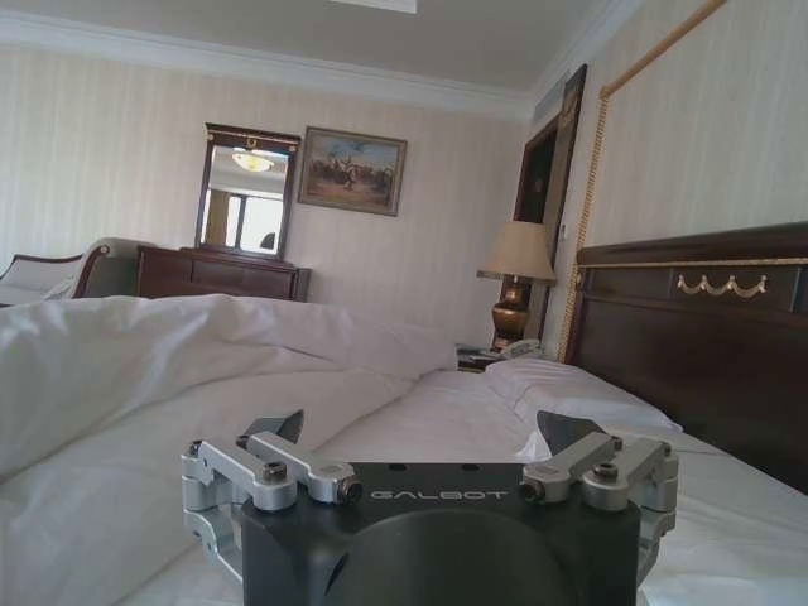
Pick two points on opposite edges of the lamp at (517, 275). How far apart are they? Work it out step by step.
Physical span ≈ 54.4 cm
Edges: (508, 223), (526, 323)
Apparent span = sqrt((526 - 508)^2 + (323 - 223)^2) = 102 px
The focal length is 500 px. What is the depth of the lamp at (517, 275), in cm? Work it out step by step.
Depth = focal length * physical span / apparent span = 500 * 54.4 / 102 = 266.7 cm
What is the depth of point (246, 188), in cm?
382.3
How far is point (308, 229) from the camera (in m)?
3.882
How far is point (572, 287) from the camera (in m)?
2.354
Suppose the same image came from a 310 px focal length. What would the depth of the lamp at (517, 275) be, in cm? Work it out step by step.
Depth = focal length * physical span / apparent span = 310 * 54.4 / 102 = 165.3 cm
